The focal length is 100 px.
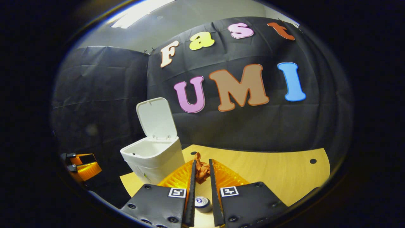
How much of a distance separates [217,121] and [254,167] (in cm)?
46.1

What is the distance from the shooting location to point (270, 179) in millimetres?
331

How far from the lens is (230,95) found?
67.5 centimetres

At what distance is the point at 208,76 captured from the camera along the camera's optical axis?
72.0 cm

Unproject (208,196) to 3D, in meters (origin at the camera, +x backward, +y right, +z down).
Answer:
(-0.326, 0.035, 0.334)

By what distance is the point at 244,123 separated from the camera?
66.7 centimetres

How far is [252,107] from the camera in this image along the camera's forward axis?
2.021 ft

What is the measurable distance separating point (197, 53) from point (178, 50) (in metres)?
0.274

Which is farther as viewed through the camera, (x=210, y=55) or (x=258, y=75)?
(x=210, y=55)

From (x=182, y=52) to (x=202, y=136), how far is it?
0.949 m

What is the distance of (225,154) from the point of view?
67.8cm

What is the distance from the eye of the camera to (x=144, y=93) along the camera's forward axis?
117.5 cm

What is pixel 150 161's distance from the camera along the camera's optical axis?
0.242m

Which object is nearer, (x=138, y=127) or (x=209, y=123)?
(x=209, y=123)

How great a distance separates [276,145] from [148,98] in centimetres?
146.8

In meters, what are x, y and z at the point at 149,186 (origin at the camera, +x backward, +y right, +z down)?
(-0.065, -0.042, 0.060)

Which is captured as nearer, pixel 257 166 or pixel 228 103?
pixel 257 166
